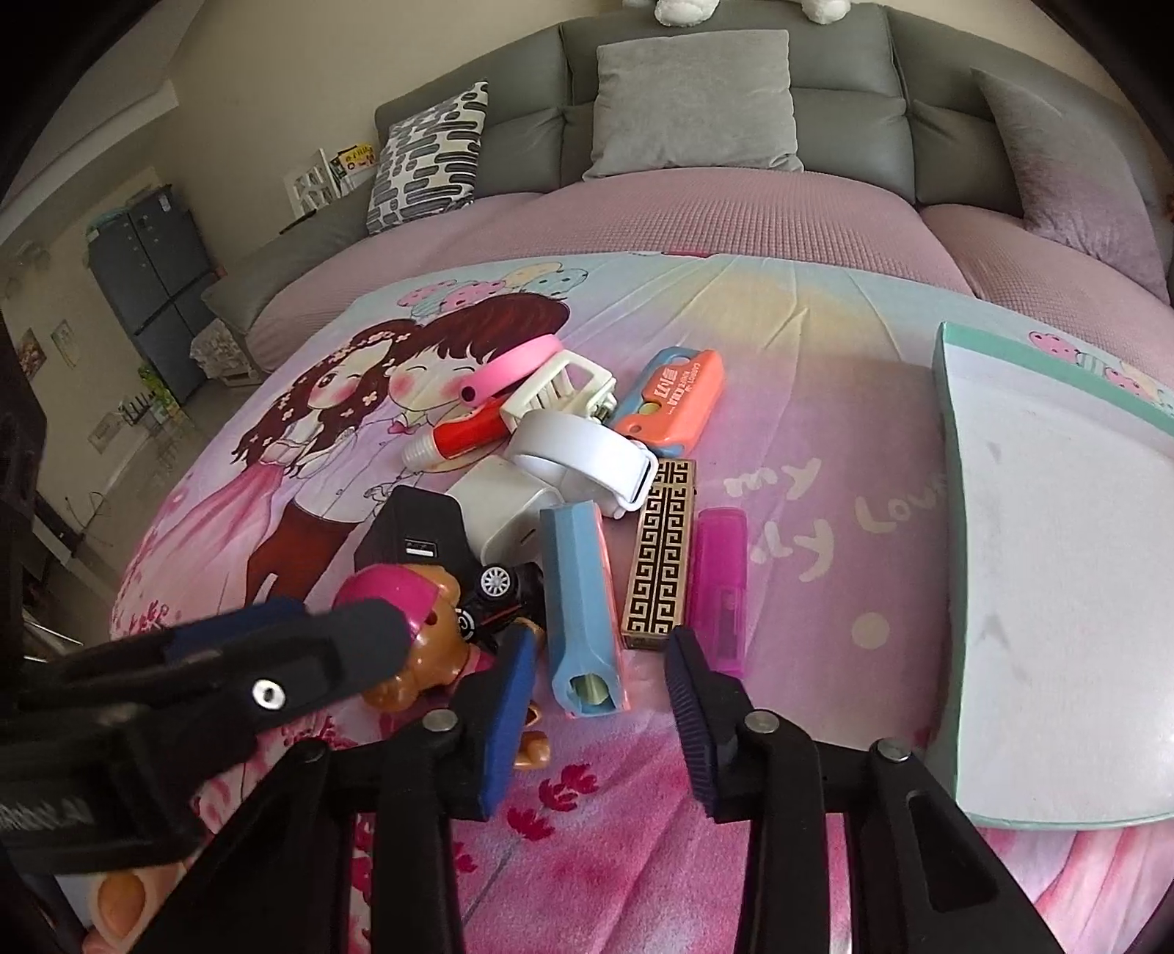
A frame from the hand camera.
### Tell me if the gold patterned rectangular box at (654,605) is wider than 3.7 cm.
No.

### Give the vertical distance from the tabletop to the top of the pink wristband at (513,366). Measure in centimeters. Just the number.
3.2

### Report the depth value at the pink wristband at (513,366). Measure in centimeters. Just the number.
21.9

